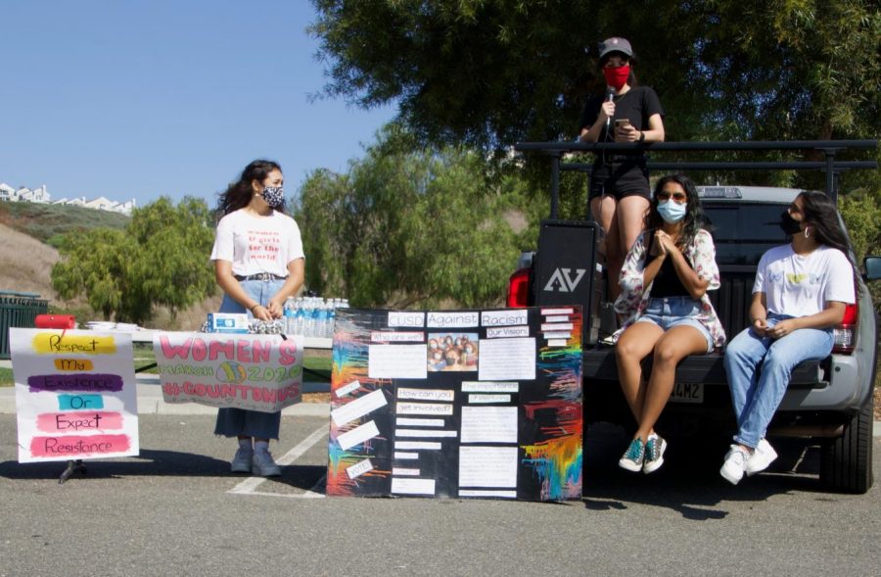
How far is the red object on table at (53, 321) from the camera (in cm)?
637.5
